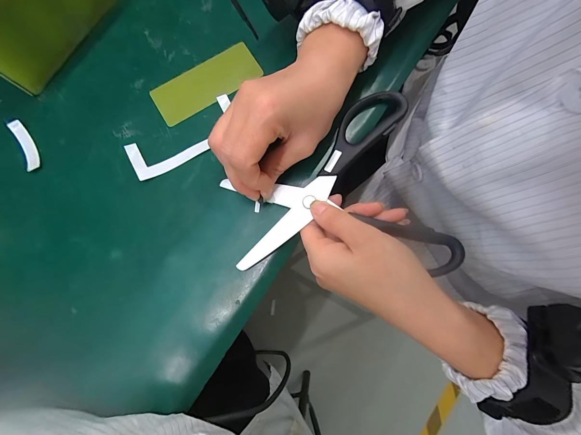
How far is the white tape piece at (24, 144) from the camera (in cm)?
24.0
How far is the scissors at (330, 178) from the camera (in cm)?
22.3
